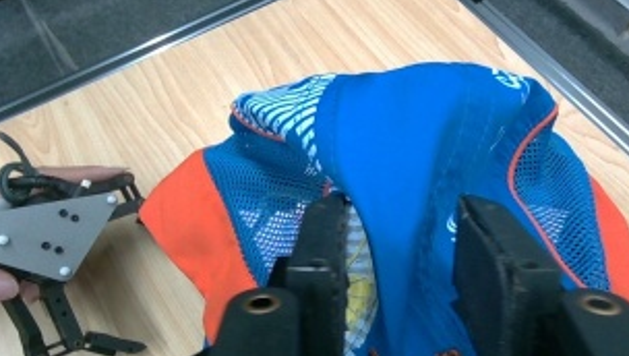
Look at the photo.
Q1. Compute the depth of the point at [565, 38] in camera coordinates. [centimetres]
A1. 131.1 centimetres

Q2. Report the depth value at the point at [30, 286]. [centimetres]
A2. 32.8 centimetres

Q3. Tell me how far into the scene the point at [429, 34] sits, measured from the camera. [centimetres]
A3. 52.0 centimetres

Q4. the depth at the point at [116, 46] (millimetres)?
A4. 1394 millimetres

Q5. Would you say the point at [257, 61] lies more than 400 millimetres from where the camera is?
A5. yes

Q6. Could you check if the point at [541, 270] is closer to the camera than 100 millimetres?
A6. yes

